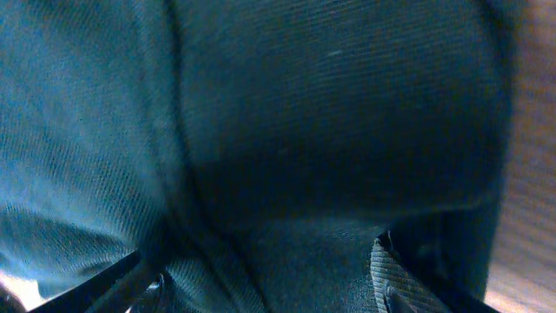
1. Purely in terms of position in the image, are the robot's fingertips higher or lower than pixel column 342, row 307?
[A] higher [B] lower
A
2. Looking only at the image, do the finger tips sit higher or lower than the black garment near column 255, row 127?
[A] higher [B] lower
B
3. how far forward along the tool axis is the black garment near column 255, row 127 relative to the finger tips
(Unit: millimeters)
15 mm
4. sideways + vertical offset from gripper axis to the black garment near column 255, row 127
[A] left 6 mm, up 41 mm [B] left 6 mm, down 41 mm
A
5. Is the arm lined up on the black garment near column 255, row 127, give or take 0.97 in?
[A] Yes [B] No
B
